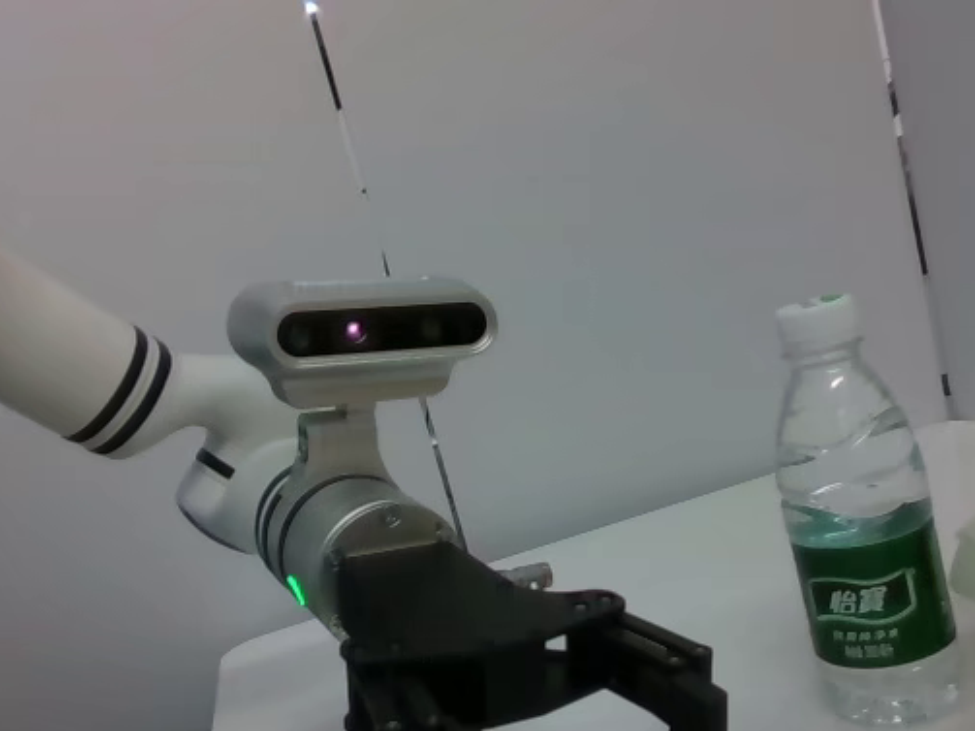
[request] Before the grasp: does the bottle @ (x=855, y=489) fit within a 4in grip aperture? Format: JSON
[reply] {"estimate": true}
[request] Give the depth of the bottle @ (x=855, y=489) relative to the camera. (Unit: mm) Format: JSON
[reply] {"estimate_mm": 466}
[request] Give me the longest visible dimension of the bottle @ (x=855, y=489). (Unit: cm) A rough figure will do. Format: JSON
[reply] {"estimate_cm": 18}
